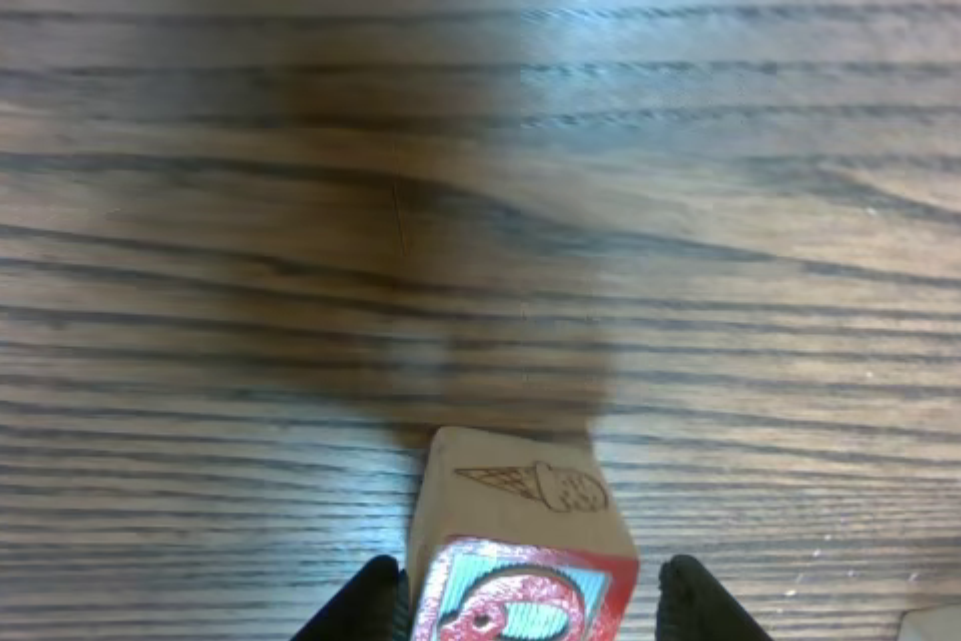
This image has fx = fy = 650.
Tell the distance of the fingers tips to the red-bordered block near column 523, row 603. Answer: 0.6 cm
